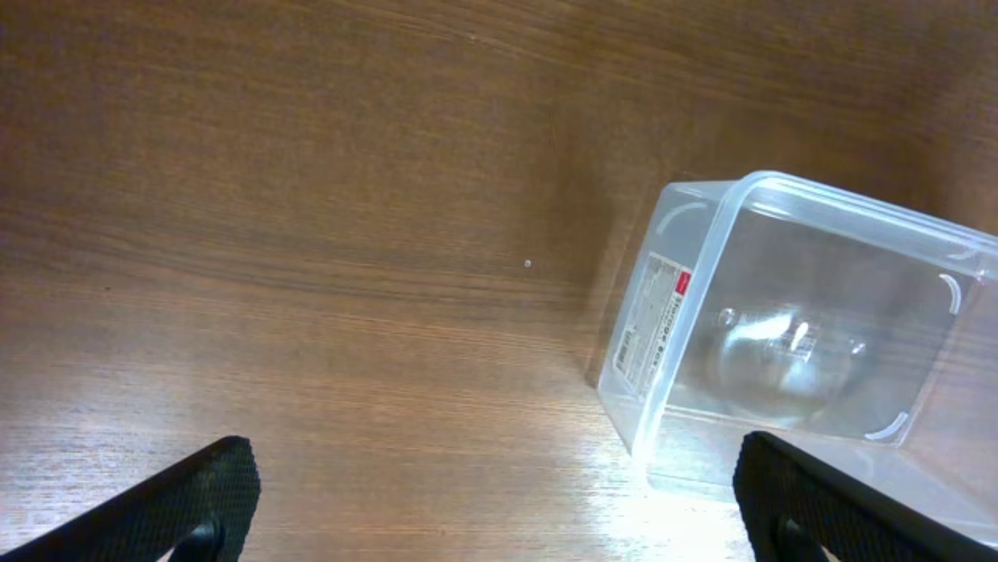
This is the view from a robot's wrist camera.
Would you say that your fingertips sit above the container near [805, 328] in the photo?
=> No.
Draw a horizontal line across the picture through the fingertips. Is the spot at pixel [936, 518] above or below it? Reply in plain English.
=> In the picture, the spot at pixel [936, 518] is below the fingertips.
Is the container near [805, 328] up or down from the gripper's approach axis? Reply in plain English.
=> Go down.
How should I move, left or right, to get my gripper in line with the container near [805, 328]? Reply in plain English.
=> From what I can see, right.
